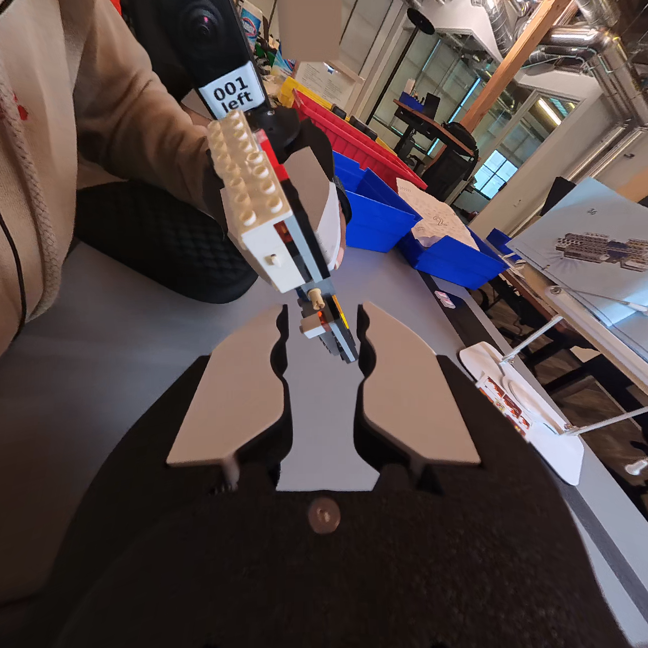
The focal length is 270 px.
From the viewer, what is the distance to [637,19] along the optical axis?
2.93 metres

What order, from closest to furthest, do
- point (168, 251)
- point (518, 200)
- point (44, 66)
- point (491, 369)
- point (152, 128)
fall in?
point (44, 66) → point (168, 251) → point (152, 128) → point (491, 369) → point (518, 200)

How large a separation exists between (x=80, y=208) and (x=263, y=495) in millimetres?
322

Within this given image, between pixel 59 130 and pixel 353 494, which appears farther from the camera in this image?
pixel 59 130

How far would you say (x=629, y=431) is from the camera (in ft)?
9.63

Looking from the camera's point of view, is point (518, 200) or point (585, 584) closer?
point (585, 584)

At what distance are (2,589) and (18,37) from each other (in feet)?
0.83

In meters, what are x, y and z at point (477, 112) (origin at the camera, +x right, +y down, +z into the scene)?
(2.039, -2.807, 3.614)

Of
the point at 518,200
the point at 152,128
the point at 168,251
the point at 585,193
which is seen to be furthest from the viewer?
the point at 518,200

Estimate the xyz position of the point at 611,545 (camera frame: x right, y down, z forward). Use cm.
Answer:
(34.4, 26.6, 32.6)

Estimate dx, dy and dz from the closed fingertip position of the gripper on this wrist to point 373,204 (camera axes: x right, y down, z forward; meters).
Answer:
(0.083, -0.194, 0.316)

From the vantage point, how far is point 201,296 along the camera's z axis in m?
0.26

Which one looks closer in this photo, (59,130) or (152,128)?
(59,130)

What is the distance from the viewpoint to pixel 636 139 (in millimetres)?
3558

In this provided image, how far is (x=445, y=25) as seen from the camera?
15.208ft

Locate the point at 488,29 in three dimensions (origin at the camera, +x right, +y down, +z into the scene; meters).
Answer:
(2.483, -4.429, 4.094)

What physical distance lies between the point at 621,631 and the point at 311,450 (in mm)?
196

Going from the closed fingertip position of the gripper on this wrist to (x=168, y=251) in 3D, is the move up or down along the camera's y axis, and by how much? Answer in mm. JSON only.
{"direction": "up", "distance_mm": 61}

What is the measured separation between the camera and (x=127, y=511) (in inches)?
2.10

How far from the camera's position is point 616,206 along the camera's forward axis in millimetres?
359

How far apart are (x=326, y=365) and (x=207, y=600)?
25.3cm

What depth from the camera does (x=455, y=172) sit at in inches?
125.38

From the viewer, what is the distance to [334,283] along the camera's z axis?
421mm

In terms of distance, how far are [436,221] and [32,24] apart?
2.366 feet

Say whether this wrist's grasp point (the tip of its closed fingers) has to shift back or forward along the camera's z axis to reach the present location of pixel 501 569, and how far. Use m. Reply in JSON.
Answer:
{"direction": "back", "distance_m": 0.101}

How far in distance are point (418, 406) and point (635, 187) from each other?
520 millimetres

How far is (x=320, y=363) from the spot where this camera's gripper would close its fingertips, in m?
0.15
